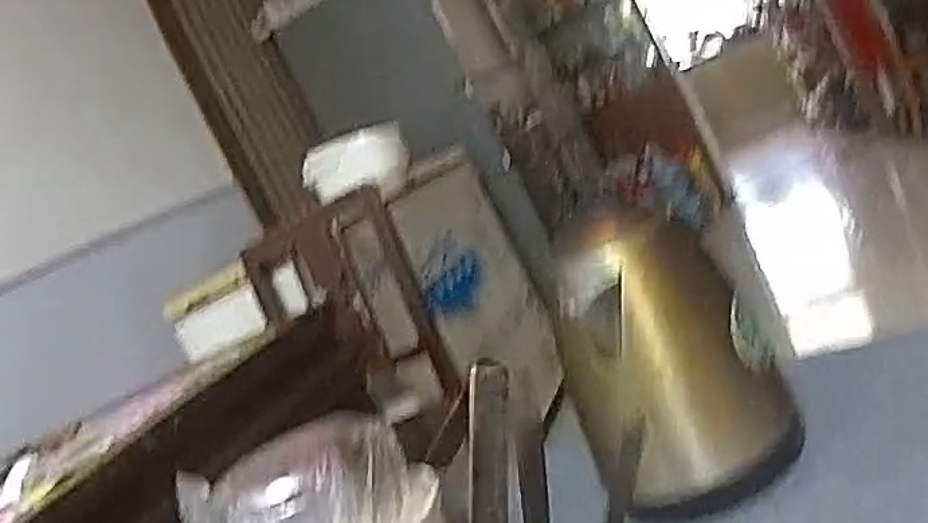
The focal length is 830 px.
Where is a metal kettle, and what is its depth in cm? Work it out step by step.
Location: (661, 348)
Endpoints: (598, 209), (727, 506)
Span in pixels = sqrt((727 - 598)^2 + (506 - 209)^2) = 324 px
True span: about 22.6 cm
Depth = focal length * true span / span in pixels = 830 * 22.6 / 324 = 57.9 cm
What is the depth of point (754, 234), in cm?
360.5
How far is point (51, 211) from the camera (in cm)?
202.3
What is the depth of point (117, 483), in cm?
71.6
